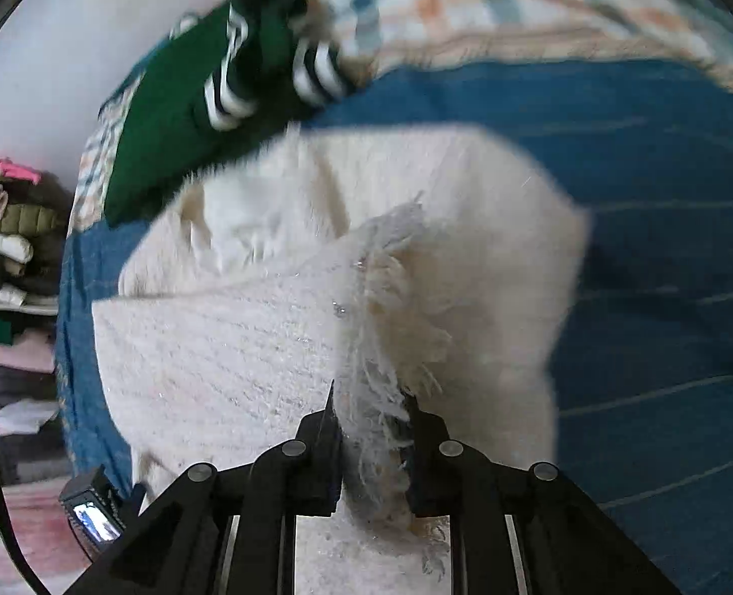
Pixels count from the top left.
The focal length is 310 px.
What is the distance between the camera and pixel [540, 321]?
127 millimetres.
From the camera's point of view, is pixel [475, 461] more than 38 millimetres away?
Yes.
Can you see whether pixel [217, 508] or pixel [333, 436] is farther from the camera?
Pixel [333, 436].
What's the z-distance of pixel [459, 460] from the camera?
67 millimetres.
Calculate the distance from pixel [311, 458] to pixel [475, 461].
43 millimetres.
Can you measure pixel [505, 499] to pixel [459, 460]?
16 millimetres.
